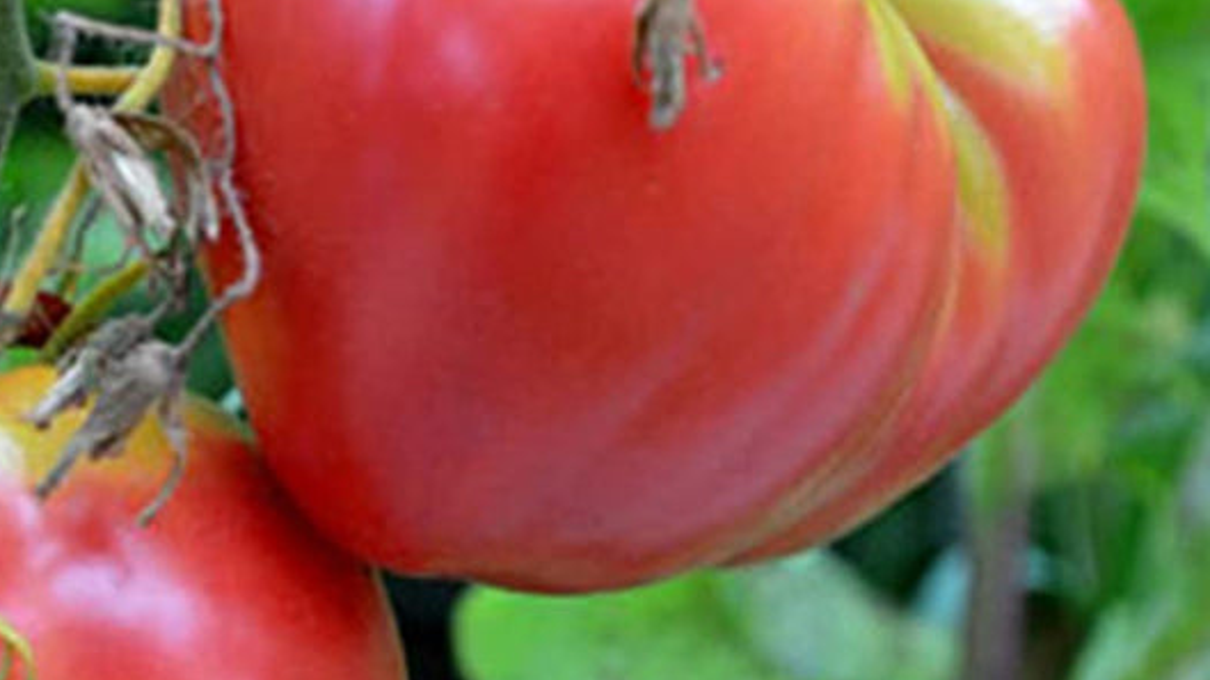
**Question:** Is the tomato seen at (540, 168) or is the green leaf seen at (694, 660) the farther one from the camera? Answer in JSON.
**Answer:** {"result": "green leaf"}

